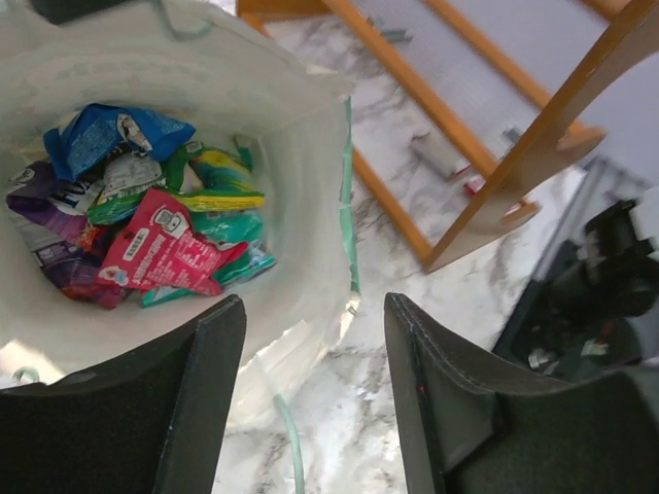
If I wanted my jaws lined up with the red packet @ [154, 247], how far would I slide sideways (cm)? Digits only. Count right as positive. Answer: -13.3
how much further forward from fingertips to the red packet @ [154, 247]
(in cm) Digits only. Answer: 12.8
